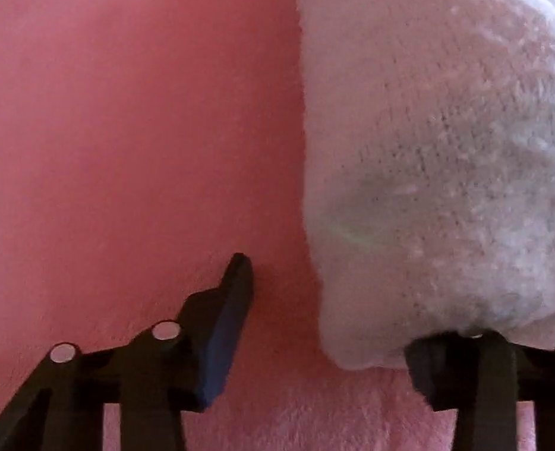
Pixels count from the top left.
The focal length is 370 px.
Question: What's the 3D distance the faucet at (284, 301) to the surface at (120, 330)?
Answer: I can't find the faucet in this picture.

Question: What's the distance from my viewpoint to the surface at (50, 151)?
Answer: The depth is 14.3 cm.

Question: Give the depth of the pink blanket at (91, 136) relative to the camera.
Answer: I'd estimate 14.8 cm.

Question: Does the gap between the lens and the surface at (363, 438) exceed 20 cm? Answer yes or no.
Answer: No

